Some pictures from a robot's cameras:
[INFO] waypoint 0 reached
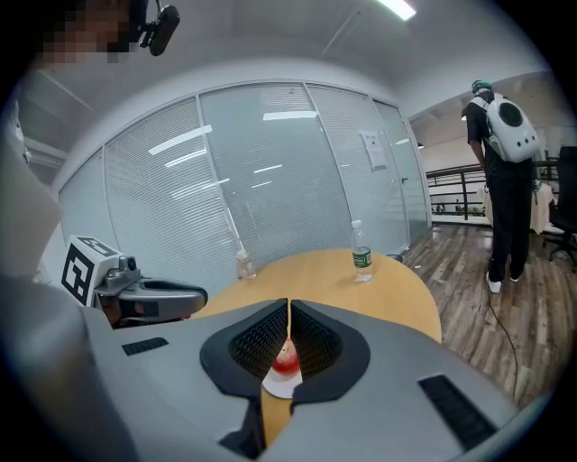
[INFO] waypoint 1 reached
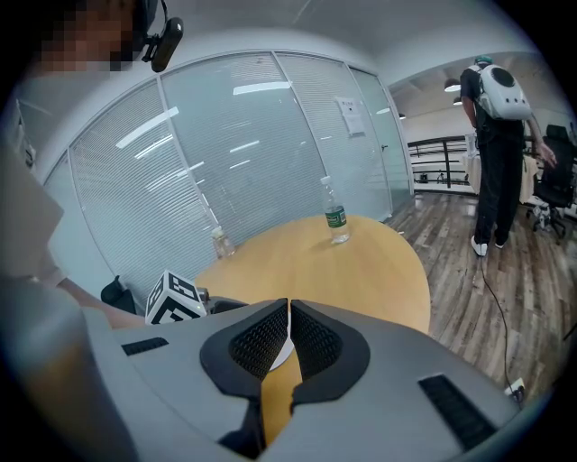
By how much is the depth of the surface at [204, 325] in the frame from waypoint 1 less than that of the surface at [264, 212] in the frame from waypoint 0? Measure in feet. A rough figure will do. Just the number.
3
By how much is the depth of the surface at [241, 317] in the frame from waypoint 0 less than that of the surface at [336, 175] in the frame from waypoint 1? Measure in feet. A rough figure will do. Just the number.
4
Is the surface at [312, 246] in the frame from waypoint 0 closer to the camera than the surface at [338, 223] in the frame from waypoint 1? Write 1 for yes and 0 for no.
0
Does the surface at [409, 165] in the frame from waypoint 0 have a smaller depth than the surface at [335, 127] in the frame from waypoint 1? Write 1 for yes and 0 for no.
0
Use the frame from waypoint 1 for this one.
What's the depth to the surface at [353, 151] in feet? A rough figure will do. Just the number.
4
